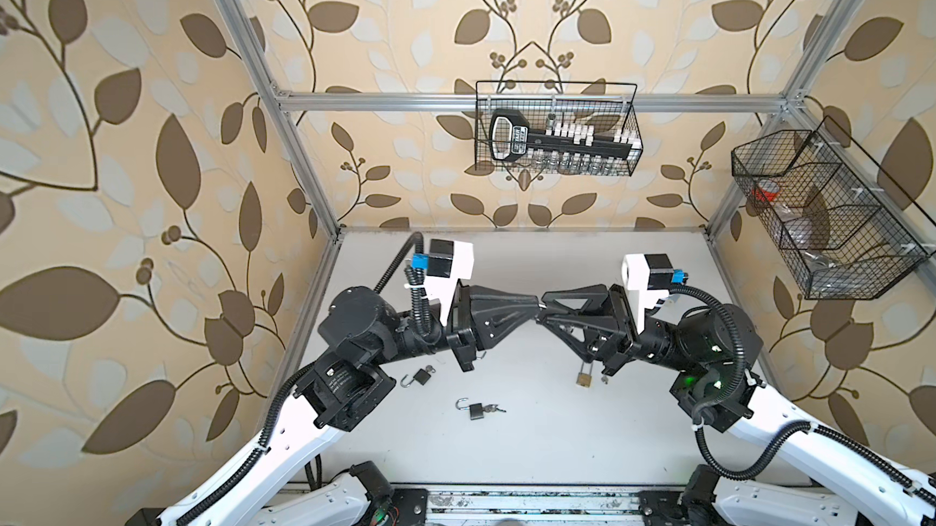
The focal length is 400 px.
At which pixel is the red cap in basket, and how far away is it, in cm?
(767, 190), 89.0 cm
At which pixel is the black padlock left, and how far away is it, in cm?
(422, 375), 93.4 cm
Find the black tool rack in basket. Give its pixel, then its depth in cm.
(511, 139), 86.6 cm
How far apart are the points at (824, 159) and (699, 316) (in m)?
0.623
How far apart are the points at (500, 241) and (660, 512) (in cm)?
78.9
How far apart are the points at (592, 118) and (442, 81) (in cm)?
36.5
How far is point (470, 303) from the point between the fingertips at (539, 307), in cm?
8.2
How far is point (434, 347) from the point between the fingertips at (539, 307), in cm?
13.1
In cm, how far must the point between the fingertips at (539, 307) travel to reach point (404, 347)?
16.3
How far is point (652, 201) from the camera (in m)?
1.189
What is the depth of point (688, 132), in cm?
101.8
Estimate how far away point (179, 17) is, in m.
0.695
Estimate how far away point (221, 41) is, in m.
0.802
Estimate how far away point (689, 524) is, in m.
0.724
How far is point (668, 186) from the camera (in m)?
1.132
